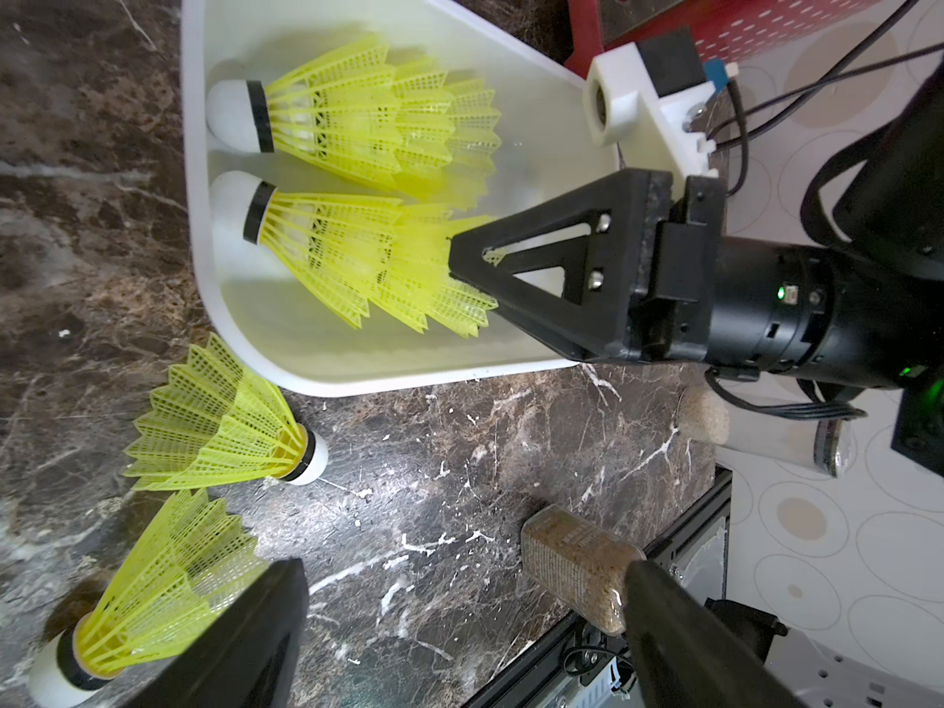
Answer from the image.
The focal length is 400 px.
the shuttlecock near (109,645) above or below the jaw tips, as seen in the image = below
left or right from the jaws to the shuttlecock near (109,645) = left
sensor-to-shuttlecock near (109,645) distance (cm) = 15
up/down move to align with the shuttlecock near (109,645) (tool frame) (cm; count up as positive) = -7
